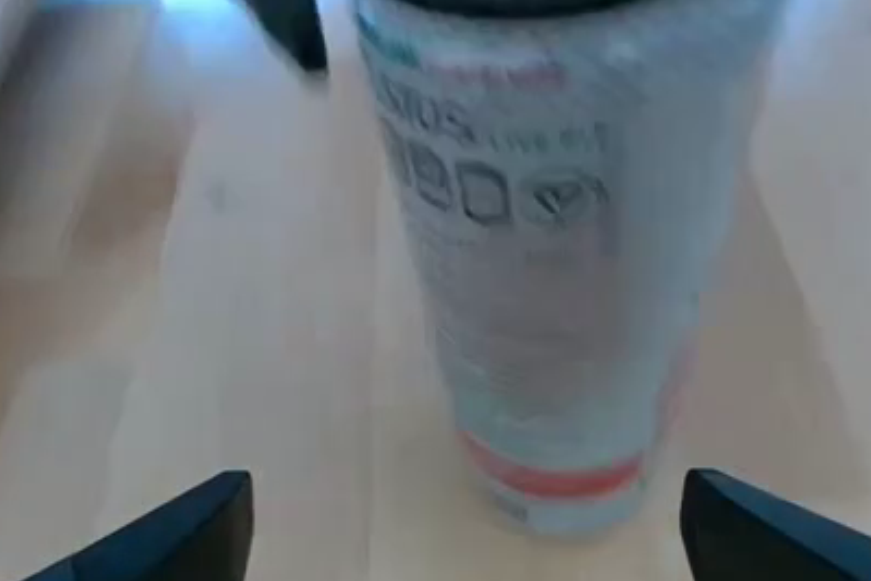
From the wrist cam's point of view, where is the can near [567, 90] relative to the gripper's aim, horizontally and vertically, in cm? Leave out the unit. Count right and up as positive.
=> (+1.1, +5.9)
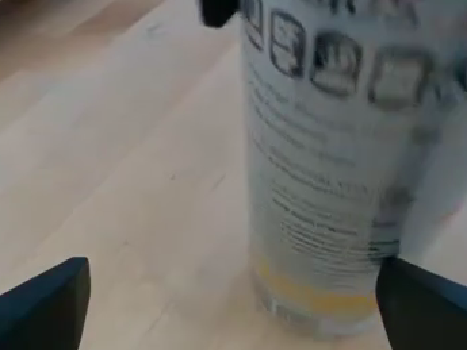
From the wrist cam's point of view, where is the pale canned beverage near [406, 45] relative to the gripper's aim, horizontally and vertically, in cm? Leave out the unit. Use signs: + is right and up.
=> (+2.4, +5.5)
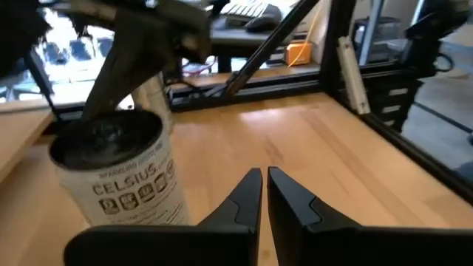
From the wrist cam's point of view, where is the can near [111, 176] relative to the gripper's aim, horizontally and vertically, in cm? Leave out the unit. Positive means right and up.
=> (-6.3, +0.5)
